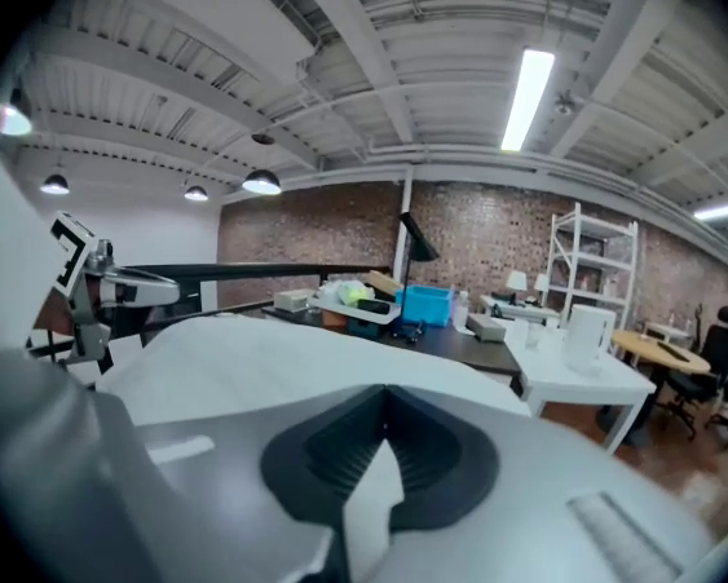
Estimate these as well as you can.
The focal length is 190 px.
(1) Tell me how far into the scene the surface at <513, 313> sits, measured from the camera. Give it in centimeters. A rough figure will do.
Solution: about 160cm
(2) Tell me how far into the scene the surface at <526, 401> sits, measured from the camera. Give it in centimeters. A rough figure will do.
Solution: about 44cm
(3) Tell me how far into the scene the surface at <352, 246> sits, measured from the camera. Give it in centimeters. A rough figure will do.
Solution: about 329cm
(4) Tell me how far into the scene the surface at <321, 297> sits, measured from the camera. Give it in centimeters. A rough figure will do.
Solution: about 85cm
